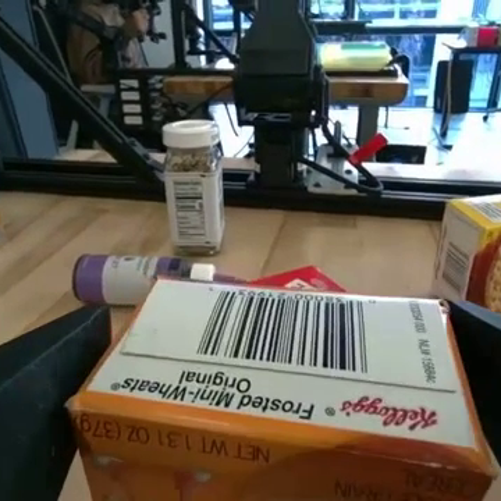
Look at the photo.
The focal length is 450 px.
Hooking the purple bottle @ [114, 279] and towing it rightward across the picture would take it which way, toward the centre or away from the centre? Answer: toward the centre
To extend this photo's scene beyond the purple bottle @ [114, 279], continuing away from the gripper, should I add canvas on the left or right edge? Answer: left
